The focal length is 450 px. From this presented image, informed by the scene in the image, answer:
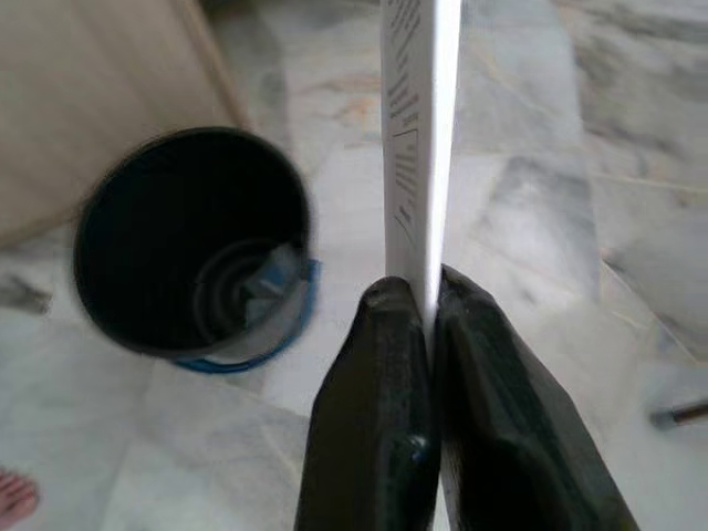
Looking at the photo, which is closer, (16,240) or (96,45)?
(96,45)

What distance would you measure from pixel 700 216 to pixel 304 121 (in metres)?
0.761

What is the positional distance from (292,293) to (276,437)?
1.073ft

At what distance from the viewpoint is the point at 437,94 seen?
6.9cm

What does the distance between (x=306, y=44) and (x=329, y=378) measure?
3.269ft

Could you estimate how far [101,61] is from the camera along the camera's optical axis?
0.550 m

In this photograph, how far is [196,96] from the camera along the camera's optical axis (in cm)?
66.9

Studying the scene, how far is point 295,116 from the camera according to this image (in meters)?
0.890

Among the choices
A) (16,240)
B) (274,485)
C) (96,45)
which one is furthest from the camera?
(16,240)

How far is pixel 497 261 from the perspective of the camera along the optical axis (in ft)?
2.589

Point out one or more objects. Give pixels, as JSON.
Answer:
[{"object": "flat white card", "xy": [419, 132]}]

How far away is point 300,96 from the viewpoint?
90.2 cm

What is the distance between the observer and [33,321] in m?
0.838

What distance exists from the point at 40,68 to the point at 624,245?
3.022 feet

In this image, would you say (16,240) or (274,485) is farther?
(16,240)

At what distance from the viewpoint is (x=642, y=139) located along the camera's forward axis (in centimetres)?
84.7

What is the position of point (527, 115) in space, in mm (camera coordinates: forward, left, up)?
(867, -341, 284)

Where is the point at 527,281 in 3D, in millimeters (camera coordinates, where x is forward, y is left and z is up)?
(779, -306, -35)
